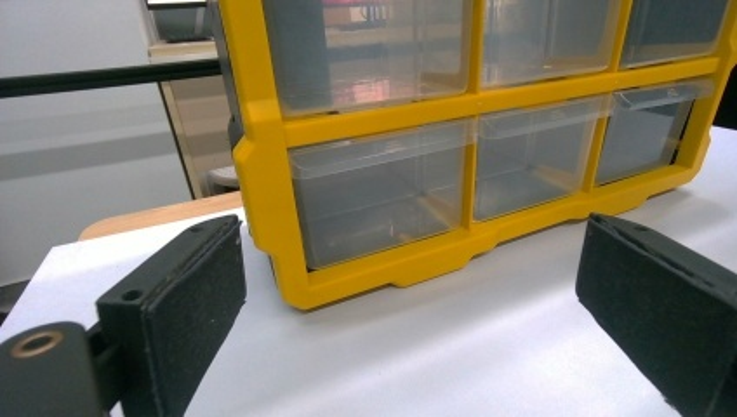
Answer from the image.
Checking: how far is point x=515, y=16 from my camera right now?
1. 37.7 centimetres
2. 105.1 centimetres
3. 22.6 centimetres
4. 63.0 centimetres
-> 3.
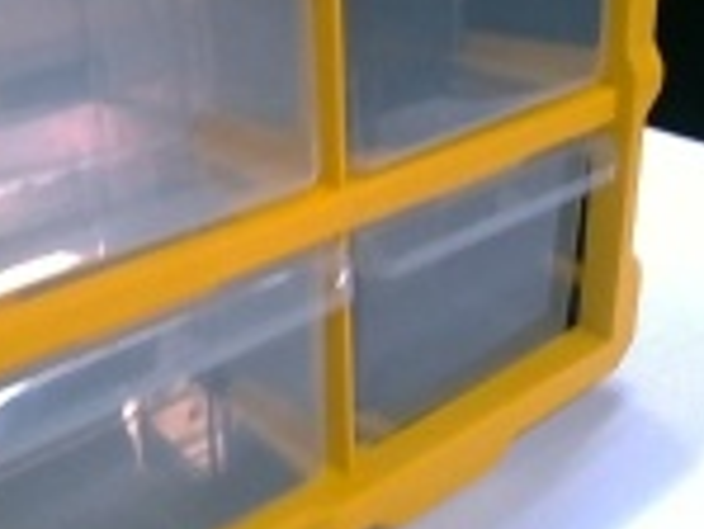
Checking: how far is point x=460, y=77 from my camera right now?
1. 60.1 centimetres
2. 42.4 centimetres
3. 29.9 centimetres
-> 3.
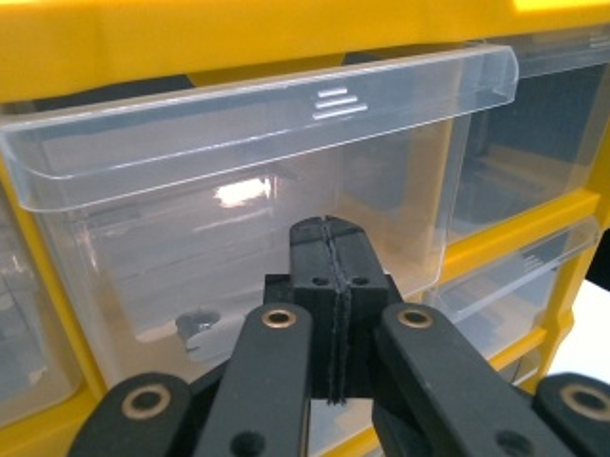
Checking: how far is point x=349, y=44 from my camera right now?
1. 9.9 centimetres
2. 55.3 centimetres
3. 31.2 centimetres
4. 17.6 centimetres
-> 1.
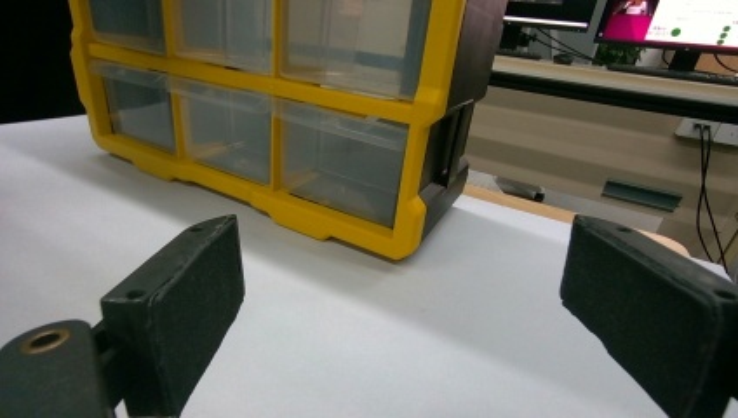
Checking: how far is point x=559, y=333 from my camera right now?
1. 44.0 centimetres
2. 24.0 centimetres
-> 2.
